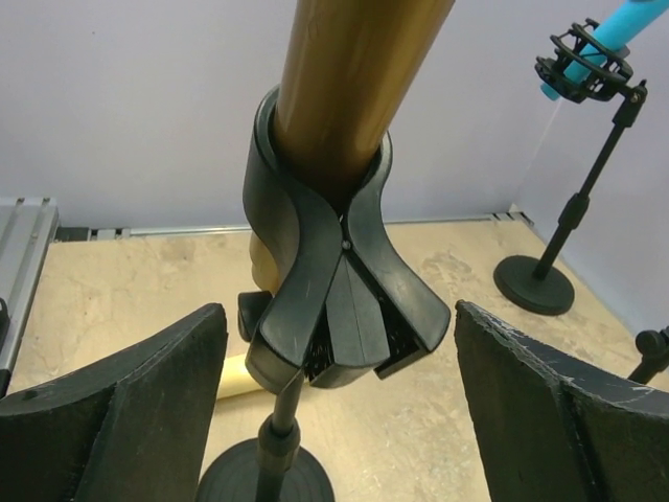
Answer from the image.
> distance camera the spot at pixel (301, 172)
~13.3 cm
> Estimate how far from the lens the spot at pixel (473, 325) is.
~12.7 cm
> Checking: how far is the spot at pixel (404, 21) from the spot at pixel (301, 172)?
~5.1 cm
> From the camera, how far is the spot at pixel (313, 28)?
~10.3 cm
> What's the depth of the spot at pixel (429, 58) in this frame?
~61.8 cm
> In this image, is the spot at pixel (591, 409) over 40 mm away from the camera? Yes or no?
Yes
